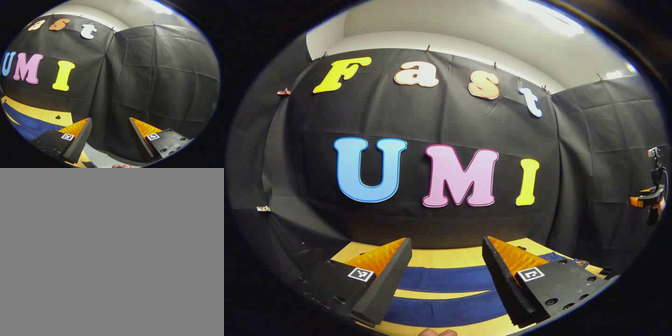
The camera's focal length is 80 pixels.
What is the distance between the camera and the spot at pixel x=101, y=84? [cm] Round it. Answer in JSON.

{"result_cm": 89}

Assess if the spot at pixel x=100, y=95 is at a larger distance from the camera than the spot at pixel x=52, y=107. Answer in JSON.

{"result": true}

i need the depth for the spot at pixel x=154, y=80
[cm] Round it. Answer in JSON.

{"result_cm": 64}

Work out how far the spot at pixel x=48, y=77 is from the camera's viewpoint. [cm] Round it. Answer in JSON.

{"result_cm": 50}

